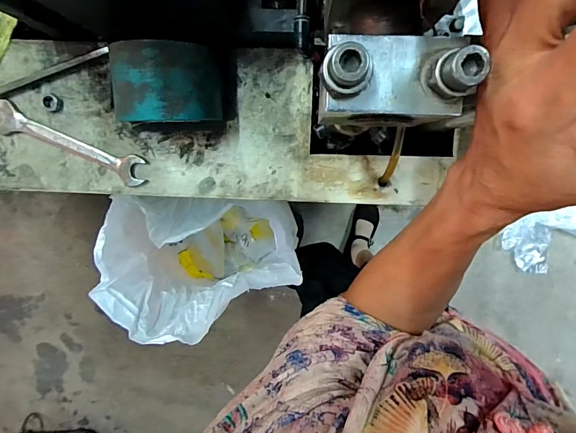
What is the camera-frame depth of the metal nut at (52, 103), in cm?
38.9
